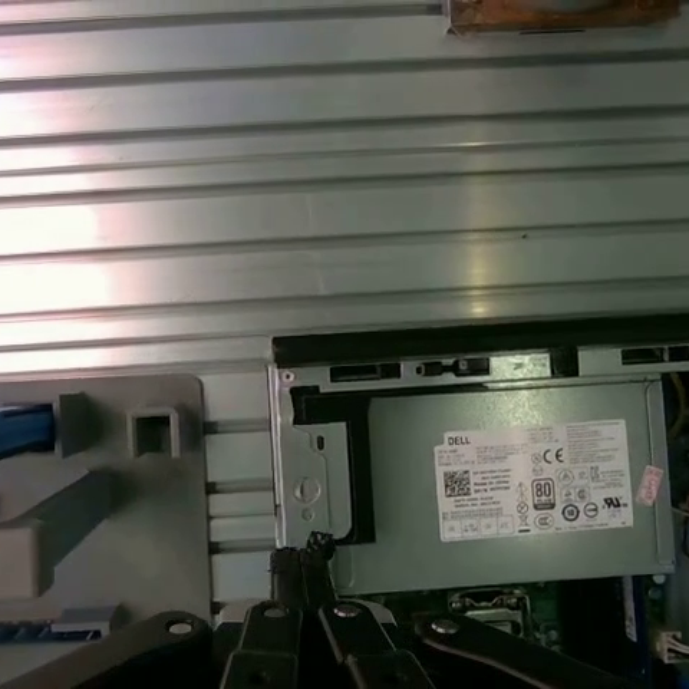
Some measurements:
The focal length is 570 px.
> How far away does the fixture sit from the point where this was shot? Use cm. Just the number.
23.4
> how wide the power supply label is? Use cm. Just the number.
4.2
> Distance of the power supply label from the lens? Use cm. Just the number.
22.1
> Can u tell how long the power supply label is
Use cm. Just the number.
7.7
